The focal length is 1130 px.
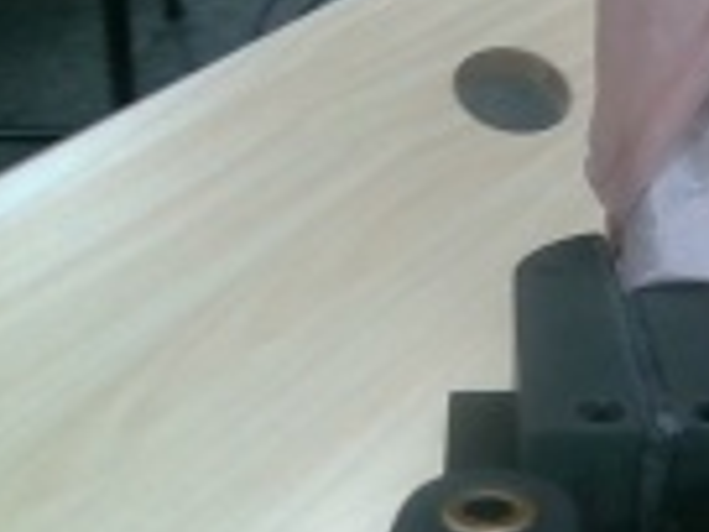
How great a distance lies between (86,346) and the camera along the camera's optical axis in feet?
1.246

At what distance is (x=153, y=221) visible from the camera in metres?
0.412

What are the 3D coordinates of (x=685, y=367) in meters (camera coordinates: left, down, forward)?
(-0.026, 0.008, 0.086)

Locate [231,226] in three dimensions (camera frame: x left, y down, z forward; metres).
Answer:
(0.042, -0.014, 0.412)

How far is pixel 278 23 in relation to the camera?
1449 mm

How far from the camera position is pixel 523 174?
0.435 meters

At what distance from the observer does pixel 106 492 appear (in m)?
0.350

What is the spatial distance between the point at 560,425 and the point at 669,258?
3.4cm

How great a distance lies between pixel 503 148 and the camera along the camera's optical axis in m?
0.443

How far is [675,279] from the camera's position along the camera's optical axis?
105 millimetres

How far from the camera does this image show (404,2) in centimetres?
49.1

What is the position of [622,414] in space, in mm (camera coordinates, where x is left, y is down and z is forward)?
(-19, 11, 80)

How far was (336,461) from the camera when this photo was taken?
360 millimetres

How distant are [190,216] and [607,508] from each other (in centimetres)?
34.5
